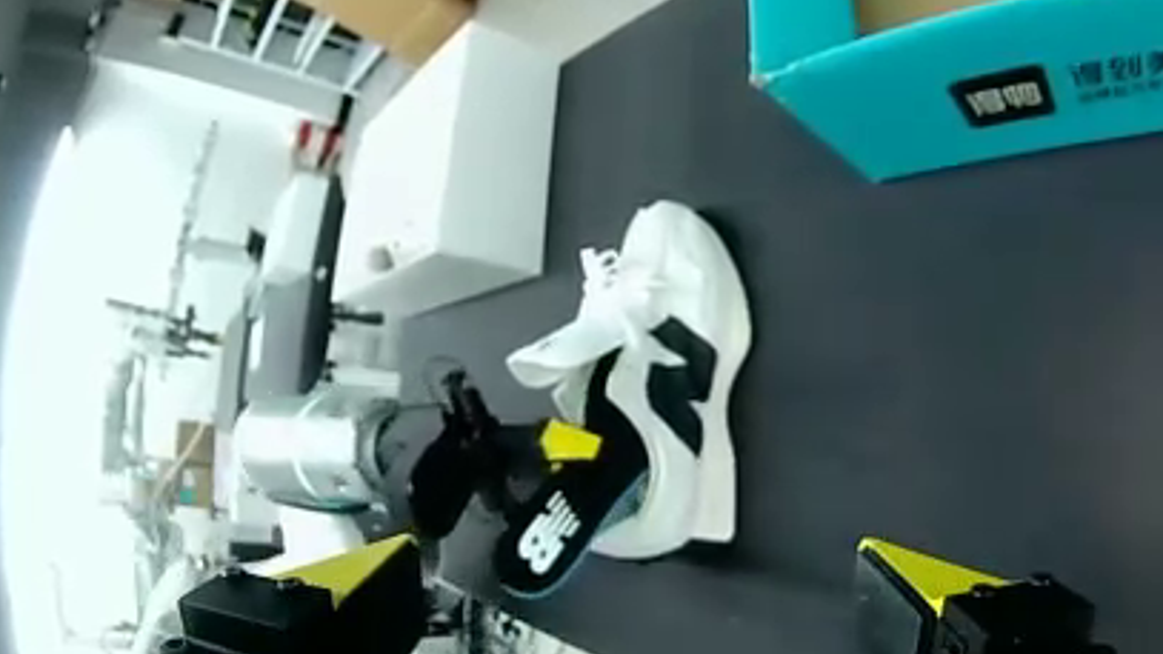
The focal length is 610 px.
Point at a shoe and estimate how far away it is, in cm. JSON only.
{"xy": [652, 349], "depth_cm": 43.8}
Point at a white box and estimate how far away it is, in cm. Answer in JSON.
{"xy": [450, 164], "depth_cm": 61.3}
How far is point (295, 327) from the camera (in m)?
1.658
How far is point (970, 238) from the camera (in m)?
0.358
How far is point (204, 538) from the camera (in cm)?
346.2
